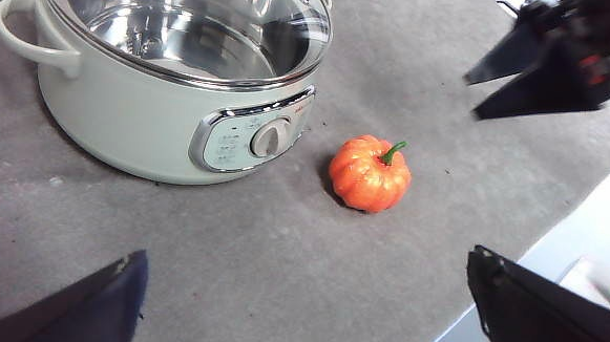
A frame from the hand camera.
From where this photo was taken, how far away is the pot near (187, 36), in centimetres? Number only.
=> 50.6
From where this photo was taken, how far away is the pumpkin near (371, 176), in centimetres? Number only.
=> 47.3
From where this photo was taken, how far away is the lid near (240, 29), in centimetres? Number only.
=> 50.3
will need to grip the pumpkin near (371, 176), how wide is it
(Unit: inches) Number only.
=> 3.3
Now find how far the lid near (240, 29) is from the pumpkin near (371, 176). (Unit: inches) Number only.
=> 8.1
